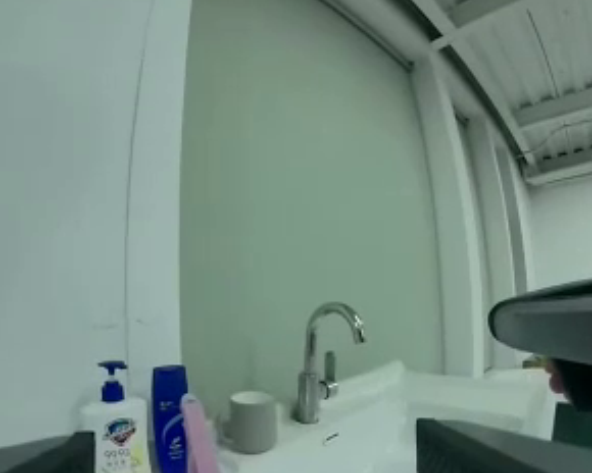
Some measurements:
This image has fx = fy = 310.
Q: If you stretched a string from the spot at pixel (125, 178) straight to the spot at pixel (286, 160), how long would it be, in millimeters? Reply in plain English.
A: The estimated distance from the spot at pixel (286, 160) to the spot at pixel (125, 178) is 595 mm.
Q: How far is the spot at pixel (125, 178) from me, looking through this camera, in millimeters? Reply in plain English.
A: From where the picture was taken, the spot at pixel (125, 178) is about 483 mm away.
Q: How far does the camera sit from the spot at pixel (78, 164), in millimeters? Reply in plain English.
A: The distance from the camera to the spot at pixel (78, 164) is 431 mm.
Q: Please report the distance between the lens and the spot at pixel (299, 457). I need it in millimeters. Reply in plain English.
A: Relative to the camera, the spot at pixel (299, 457) sits at a depth of 480 mm.
Q: Work out whether the spot at pixel (286, 160) or the spot at pixel (217, 359) is the more distant one. Reply in plain English.
A: Of the spot at pixel (286, 160) and the spot at pixel (217, 359), the more remote from the camera is the spot at pixel (286, 160).
